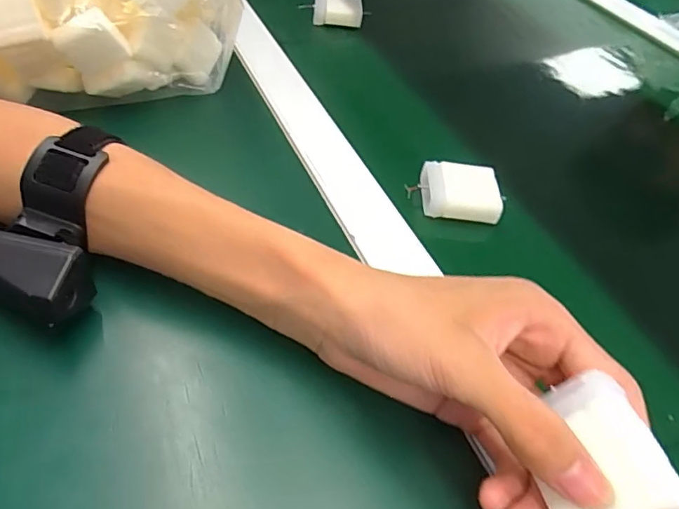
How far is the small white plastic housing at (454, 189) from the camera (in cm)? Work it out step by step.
Opposite edges: (415, 187), (501, 197)
Physical size ≈ 5.8 cm
Size in pixels = √((501 − 415)² + (197 − 187)²) = 87 px
Focal length ≈ 540 px
Distance = focal length × physical size / size in pixels = 540 × 5.8 / 87 = 36.0 cm
